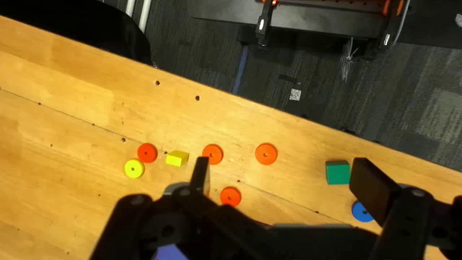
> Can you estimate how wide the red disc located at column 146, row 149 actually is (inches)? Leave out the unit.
1.5
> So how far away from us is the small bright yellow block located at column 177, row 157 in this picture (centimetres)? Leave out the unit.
45.9
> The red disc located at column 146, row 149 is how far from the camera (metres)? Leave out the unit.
0.495
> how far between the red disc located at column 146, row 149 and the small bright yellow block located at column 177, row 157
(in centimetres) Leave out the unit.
7.5
